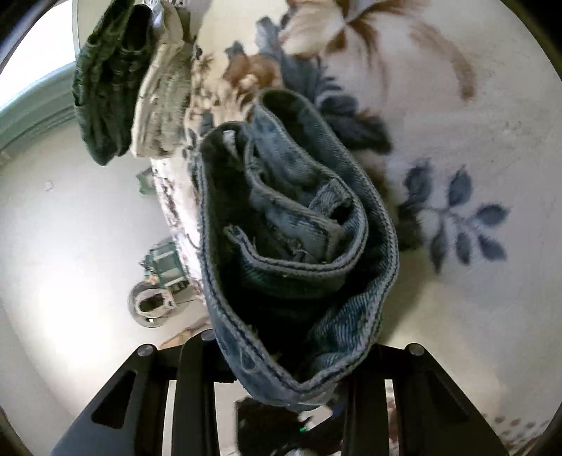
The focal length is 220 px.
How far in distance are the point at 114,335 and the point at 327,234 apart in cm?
220.7

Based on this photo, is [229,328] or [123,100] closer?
[229,328]

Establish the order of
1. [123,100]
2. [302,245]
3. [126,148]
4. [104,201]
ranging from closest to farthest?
[302,245] → [123,100] → [126,148] → [104,201]

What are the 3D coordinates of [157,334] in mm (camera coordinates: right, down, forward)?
(-1116, 873, 1621)

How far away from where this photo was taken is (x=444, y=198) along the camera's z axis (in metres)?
0.085

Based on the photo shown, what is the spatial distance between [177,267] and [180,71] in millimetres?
1607

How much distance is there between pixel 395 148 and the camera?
0.098 metres

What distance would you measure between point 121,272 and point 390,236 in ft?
6.765

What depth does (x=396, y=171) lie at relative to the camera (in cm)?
10.2

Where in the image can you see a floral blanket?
[457, 175]

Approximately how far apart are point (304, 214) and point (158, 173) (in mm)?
748

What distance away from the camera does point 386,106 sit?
0.296 ft

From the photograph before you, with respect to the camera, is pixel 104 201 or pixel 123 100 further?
pixel 104 201

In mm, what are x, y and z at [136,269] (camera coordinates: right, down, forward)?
(-1259, 269, 1605)

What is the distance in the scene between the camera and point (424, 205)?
96mm

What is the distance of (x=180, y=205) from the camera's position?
490 mm

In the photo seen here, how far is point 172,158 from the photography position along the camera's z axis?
0.418m

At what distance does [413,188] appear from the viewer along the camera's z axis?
3.87 inches
